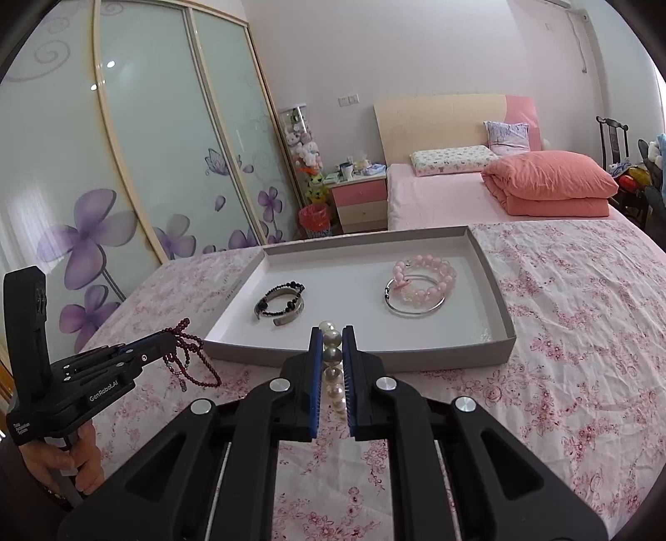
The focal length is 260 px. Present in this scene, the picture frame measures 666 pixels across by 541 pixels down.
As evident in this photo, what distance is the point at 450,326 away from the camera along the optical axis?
230mm

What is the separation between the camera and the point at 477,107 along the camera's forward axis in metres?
1.551

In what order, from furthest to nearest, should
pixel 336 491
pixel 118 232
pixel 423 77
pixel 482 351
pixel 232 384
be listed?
pixel 423 77, pixel 118 232, pixel 232 384, pixel 482 351, pixel 336 491

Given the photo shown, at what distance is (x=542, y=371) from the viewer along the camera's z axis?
0.152 metres

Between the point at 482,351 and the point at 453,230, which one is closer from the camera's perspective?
the point at 482,351

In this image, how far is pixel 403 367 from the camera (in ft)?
0.648

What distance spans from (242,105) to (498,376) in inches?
83.03

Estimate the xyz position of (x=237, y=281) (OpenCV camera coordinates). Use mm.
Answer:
(-138, 17, 353)

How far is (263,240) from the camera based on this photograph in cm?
177.0

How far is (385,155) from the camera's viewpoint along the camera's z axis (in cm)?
197.6

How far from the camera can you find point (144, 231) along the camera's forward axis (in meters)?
0.855

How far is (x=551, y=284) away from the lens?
22.3 cm

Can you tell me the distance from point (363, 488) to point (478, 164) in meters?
1.860

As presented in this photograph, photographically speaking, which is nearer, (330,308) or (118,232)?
(330,308)

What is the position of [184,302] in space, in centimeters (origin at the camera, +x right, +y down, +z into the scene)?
(-27.0, 5.9, 41.1)

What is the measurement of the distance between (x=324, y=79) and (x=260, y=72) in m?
0.598

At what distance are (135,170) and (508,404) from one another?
133.2cm
